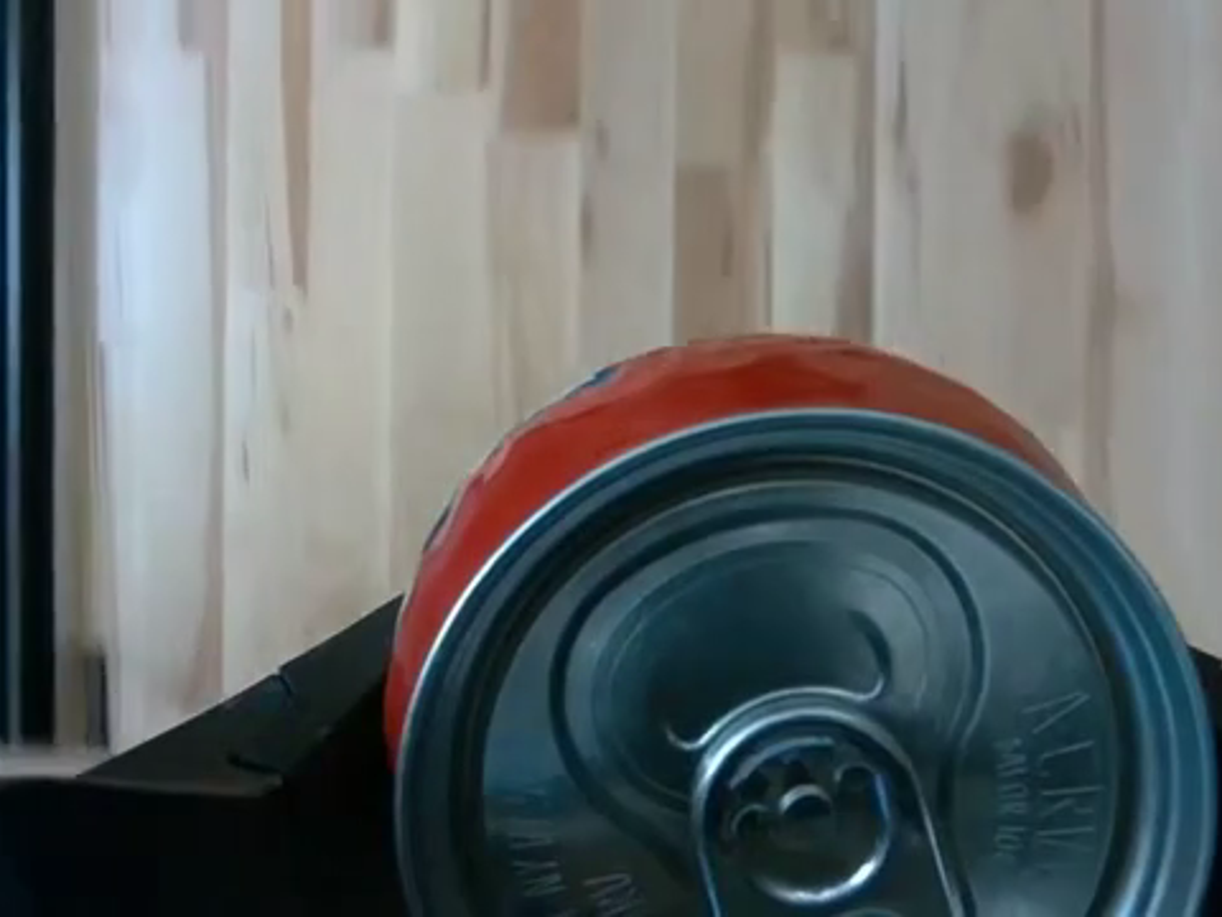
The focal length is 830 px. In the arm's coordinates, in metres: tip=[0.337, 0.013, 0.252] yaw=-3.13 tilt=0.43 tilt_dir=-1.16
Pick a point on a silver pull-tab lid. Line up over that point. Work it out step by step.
Silver pull-tab lid: pixel (800, 666)
Spot straight below the gripper: (728, 609)
Offset right in the picture ≈ 0.009 m
Offset up in the picture ≈ 0.001 m
Picture right, in the arm's axes = (cos(yaw), sin(yaw)) = (cos(-3.13), sin(-3.13)) = (-1.000, -0.012)
Picture up, in the arm's axes = (-sin(yaw), cos(yaw)) = (0.012, -1.000)
Move = offset right × picture right + offset up × picture up = 0.009 × (-1.000, -0.012) + 0.001 × (0.012, -1.000) = (-0.009, -0.001) m
New position = tip + move = (0.337, 0.013) + (-0.009, -0.001) = (0.328, 0.012) m
Distance to move = √((-0.009)² + (-0.001)²) = 0.009 m
Already lined up (within 0.02 m)? 0.009 < 0.02, so yes
